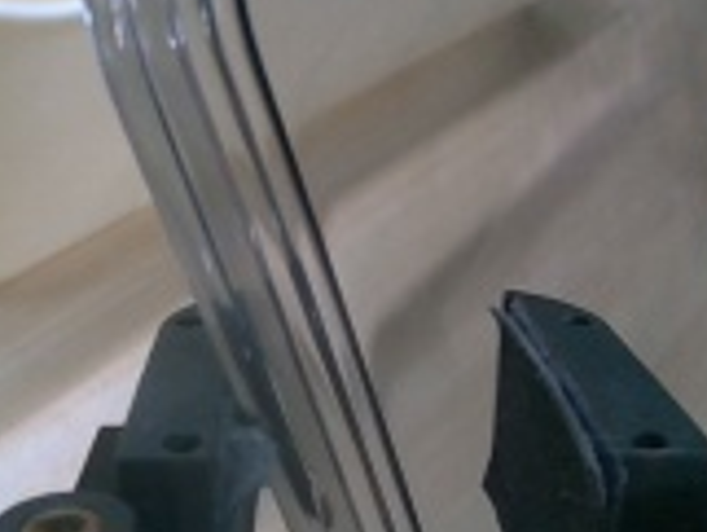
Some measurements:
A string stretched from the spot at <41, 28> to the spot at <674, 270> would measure 13.7 cm.
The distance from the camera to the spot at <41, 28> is 13.6 cm.
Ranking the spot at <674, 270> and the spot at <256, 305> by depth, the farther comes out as the spot at <674, 270>.
